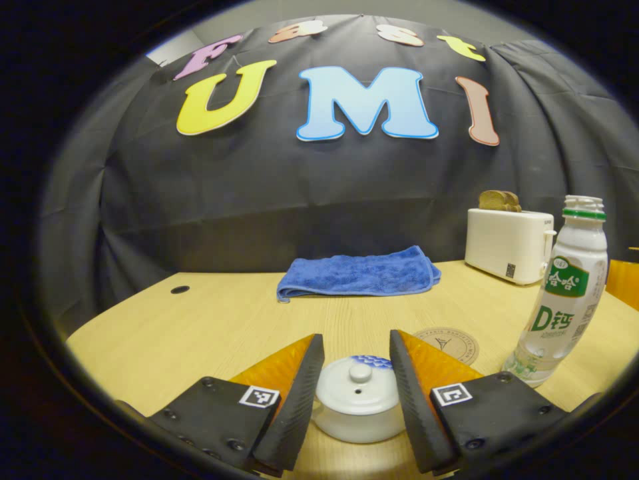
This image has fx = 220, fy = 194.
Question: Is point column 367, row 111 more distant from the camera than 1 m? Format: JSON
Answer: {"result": false}

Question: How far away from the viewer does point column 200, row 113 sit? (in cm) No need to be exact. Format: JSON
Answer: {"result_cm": 49}

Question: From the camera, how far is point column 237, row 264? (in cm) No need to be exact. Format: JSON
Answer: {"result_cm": 61}

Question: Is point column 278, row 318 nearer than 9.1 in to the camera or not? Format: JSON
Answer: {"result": false}

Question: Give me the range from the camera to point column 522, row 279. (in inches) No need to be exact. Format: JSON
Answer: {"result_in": 11}

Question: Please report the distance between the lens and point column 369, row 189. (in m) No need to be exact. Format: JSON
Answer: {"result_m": 0.52}

